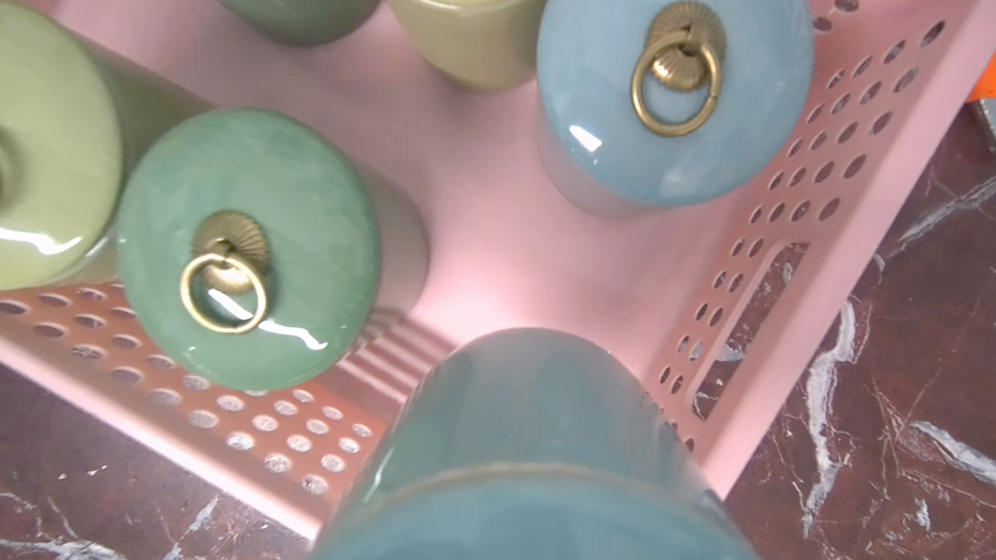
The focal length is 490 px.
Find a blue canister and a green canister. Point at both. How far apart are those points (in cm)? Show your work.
Blue canister: pixel (674, 51), depth ≈ 13.0 cm
Green canister: pixel (272, 245), depth ≈ 13.9 cm
Difference in the image plane ≈ 12.1 cm
Depth difference = 13.9 − 13.0 = 0.9 cm
Straight-line distance = √(difference in the image plane² + depth difference²) = √(12.1² + 0.9²) = 12.1 cm
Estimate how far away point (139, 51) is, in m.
0.223
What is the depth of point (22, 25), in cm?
13.8
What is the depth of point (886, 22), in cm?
17.9
